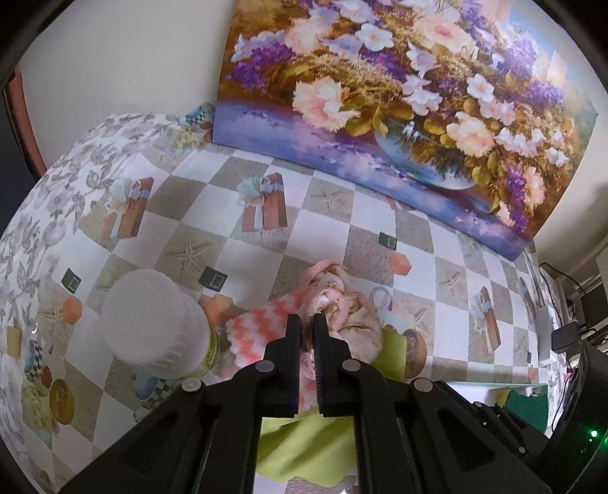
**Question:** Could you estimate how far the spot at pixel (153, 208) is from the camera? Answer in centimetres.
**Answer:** Roughly 23.6 cm

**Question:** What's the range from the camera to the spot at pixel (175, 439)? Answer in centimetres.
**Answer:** Roughly 4.2 cm

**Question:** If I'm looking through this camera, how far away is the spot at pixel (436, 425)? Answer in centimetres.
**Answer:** Roughly 4.3 cm

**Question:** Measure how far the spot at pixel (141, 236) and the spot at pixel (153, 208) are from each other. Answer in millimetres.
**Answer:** Roughly 41 mm

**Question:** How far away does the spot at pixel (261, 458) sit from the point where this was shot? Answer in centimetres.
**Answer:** Roughly 12.9 cm

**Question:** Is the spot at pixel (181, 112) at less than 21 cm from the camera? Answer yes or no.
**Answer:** No

